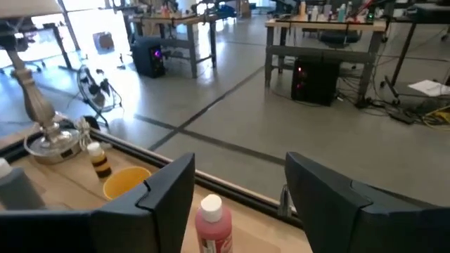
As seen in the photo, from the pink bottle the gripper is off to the right.
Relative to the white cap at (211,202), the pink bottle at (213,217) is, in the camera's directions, 0.2cm to the right, 1.7cm down and 0.5cm back.
